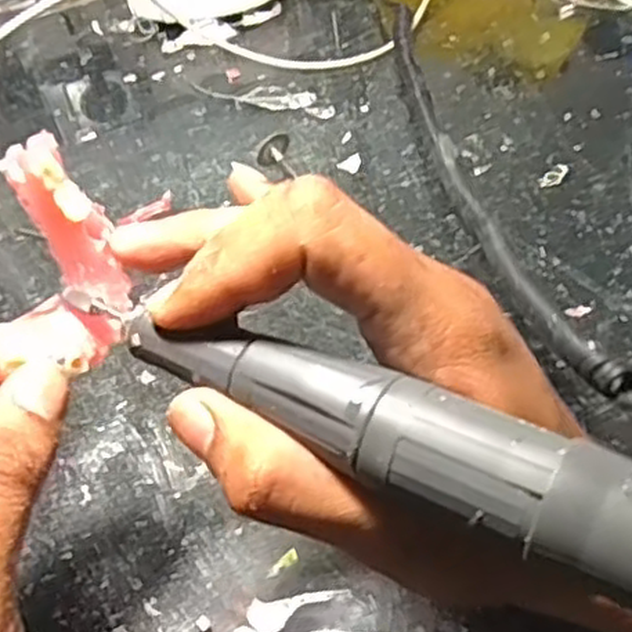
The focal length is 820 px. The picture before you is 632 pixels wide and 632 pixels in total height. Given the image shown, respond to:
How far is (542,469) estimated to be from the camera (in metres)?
0.16

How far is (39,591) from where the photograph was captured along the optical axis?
294 millimetres

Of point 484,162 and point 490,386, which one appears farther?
point 484,162

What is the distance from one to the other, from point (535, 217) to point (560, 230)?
0.046ft

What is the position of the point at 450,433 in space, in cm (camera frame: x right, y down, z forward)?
(2.8, 2.4, 16.7)

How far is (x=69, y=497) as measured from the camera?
317 mm

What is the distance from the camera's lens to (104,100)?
494 millimetres

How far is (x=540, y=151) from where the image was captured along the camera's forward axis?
1.398 ft

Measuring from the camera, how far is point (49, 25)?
1.832ft

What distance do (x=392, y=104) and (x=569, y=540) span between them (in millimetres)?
348

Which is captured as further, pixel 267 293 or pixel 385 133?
pixel 385 133

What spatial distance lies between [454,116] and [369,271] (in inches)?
11.59

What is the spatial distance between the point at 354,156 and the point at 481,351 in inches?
10.27

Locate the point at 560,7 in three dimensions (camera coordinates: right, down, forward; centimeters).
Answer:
(15.3, -19.1, 51.9)

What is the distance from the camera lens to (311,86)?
1.575 ft

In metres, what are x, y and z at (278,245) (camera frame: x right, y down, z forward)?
(-0.008, -0.015, 0.180)

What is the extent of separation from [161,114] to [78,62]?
8.0 cm

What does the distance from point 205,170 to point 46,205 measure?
0.761ft

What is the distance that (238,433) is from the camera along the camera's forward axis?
7.30 inches

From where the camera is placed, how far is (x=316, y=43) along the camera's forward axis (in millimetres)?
518
